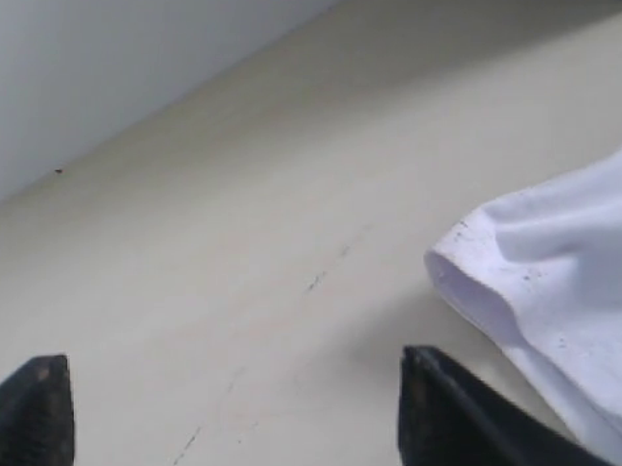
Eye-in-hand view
Lateral offset, tool tip to the cloth at <546, 267>?
(A) left by 14.6 cm (B) right by 14.6 cm
Answer: (B)
The cloth at <546, 267>: still ahead of the fingertips after they advance 30 cm in the direction they face?
(A) Yes (B) No
Answer: (B)
